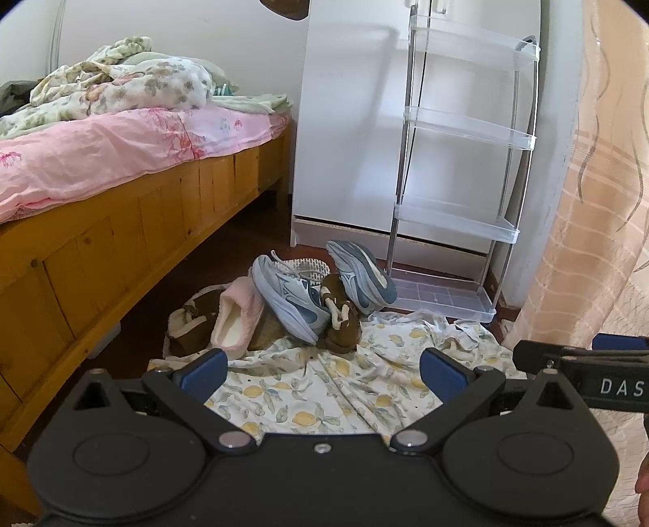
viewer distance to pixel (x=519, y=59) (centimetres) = 51.0
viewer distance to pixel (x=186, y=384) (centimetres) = 9.8
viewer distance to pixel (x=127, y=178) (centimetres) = 39.2
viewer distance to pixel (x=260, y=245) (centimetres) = 108.8
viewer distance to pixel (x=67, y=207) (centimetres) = 30.1
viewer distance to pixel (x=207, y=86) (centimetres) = 55.0
